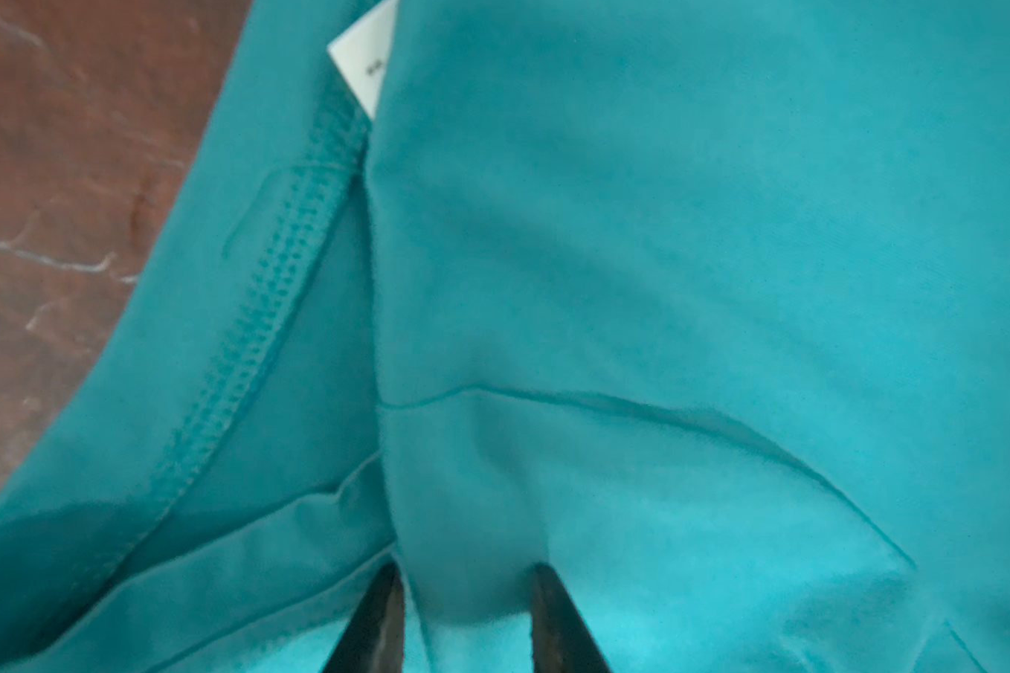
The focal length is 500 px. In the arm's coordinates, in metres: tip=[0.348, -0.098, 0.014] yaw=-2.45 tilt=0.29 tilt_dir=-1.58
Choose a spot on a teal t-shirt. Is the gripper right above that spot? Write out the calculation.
Teal t-shirt: at (713, 310)
Spot straight below the gripper: (460, 599)
Gap right in the picture ≈ 0.045 m
Gap up in the picture ≈ 0.051 m
Picture right, in the arm's axes = (cos(yaw), sin(yaw)) = (cos(-2.45), sin(-2.45)) = (-0.770, -0.638)
Picture up, in the arm's axes = (-sin(yaw), cos(yaw)) = (0.638, -0.770)
Move = gap right × picture right + gap up × picture up = 0.045 × (-0.770, -0.638) + 0.051 × (0.638, -0.770) = (-0.002, -0.068) m
Target = tip + move = (0.348, -0.098) + (-0.002, -0.068) = (0.346, -0.166) m
Length of the move = √((-0.002)² + (-0.068)²) = 0.068 m
Lined up (within 0.02 m)? 0.068 ≥ 0.02, so no
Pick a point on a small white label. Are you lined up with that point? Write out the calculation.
Small white label: at (361, 50)
Spot straight below the gripper: (460, 599)
Gap right in the picture ≈ -0.014 m
Gap up in the picture ≈ 0.088 m
Picture right, in the arm's axes = (cos(yaw), sin(yaw)) = (cos(-2.45), sin(-2.45)) = (-0.770, -0.638)
Picture up, in the arm's axes = (-sin(yaw), cos(yaw)) = (0.638, -0.770)
Move = gap right × picture right + gap up × picture up = -0.014 × (-0.770, -0.638) + 0.088 × (0.638, -0.770) = (0.067, -0.059) m
Target = tip + move = (0.348, -0.098) + (0.067, -0.059) = (0.415, -0.157) m
Length of the move = √(0.067² + (-0.059)²) = 0.089 m
Lined up (within 0.02 m)? 0.089 ≥ 0.02, so no
